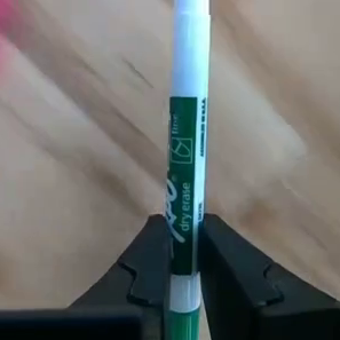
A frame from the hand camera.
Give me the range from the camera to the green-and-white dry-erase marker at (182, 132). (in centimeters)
Roughly 9.0 cm.
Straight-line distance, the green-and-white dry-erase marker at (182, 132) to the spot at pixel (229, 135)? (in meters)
Roughly 0.039 m.
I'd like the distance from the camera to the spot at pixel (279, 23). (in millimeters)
Roughly 122 mm.
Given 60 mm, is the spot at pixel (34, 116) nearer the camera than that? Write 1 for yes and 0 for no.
0
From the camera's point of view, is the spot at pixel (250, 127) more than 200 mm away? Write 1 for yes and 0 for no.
0
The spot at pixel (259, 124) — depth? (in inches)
Roughly 4.9 in.
